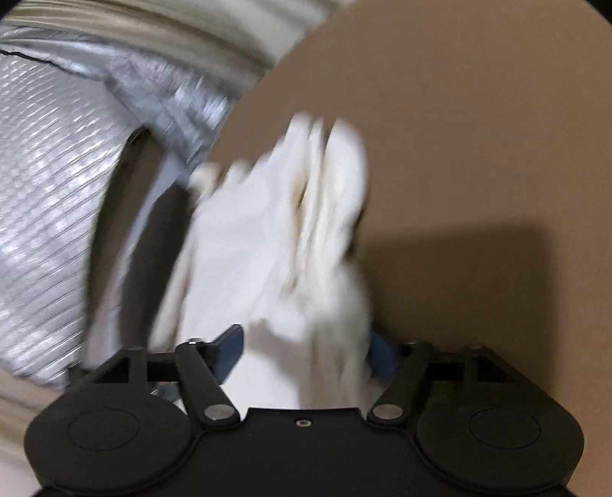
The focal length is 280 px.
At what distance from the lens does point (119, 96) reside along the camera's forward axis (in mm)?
892

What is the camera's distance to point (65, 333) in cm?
88.9

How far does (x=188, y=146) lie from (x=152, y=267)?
782 millimetres

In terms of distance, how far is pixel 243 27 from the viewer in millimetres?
682

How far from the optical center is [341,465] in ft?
0.141

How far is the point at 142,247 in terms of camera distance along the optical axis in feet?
1.445

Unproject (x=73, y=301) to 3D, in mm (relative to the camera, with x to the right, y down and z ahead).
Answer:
(-917, 143, 877)

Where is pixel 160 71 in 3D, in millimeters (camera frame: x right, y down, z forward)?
(-612, -827, 915)

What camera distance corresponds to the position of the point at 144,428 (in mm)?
47

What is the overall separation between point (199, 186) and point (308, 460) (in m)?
0.520

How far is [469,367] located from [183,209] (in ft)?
1.627

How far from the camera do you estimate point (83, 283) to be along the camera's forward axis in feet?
2.933

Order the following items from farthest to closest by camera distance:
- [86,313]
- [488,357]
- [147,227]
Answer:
[86,313]
[147,227]
[488,357]

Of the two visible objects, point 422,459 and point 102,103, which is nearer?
point 422,459

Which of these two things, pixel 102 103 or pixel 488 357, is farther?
pixel 102 103

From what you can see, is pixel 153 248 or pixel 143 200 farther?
pixel 143 200

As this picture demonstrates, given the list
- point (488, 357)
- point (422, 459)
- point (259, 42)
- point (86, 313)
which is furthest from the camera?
point (86, 313)

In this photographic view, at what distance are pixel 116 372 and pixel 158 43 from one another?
138.0 centimetres

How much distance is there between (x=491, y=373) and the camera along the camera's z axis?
0.075 m

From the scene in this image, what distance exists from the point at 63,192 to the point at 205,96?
69.9cm

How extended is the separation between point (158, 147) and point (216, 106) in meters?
0.303

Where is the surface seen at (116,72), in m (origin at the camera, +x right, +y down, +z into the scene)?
(-0.823, -0.852, 0.858)

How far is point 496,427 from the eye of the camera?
0.148ft
